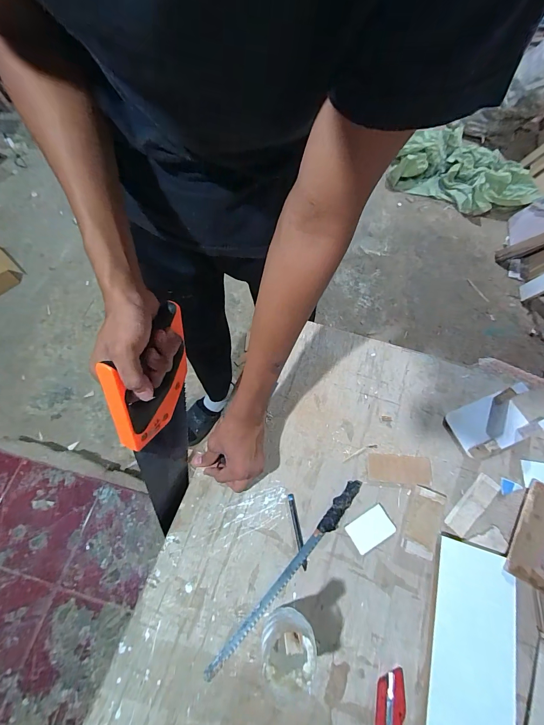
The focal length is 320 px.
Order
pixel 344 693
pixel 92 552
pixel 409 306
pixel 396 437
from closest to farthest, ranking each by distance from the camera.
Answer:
pixel 344 693 < pixel 396 437 < pixel 92 552 < pixel 409 306

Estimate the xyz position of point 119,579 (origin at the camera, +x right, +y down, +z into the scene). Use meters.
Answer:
(-0.448, 0.634, 0.934)

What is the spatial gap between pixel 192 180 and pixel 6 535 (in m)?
1.186

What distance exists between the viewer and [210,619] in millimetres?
434

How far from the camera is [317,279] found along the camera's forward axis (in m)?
0.331

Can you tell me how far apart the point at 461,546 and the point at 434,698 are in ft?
0.567

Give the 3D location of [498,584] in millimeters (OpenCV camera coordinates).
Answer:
(301, 294, 423)

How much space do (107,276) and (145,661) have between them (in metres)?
0.485

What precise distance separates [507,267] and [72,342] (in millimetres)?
2053

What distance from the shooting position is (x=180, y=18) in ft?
0.563

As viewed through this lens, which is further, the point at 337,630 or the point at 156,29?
the point at 337,630

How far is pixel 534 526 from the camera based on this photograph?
1.451 feet

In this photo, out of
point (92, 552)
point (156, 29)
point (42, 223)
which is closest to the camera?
point (156, 29)

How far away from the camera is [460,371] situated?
57.4 cm

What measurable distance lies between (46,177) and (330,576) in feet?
7.613

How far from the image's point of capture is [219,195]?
1.310ft

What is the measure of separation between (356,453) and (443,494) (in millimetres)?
140

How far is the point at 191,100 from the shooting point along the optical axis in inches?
9.27

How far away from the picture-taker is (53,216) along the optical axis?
173.4cm

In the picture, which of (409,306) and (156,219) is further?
(409,306)

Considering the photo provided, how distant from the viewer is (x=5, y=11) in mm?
266

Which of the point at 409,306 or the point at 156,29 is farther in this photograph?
the point at 409,306

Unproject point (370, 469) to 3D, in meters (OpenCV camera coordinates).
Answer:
(0.157, 0.171, 0.510)
